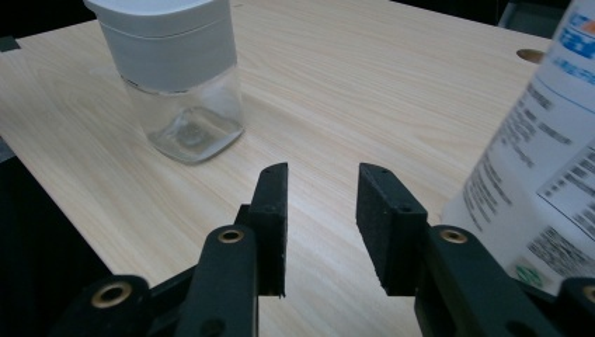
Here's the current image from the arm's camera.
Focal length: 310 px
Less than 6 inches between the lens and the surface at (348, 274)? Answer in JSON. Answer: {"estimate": false}
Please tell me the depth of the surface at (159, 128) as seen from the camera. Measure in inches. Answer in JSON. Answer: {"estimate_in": 9.0}
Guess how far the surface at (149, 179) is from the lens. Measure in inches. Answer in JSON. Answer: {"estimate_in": 9.1}
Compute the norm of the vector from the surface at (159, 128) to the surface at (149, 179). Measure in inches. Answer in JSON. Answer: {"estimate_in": 1.6}
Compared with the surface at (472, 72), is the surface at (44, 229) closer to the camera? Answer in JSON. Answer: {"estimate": true}
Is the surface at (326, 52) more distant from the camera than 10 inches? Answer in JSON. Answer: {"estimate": true}
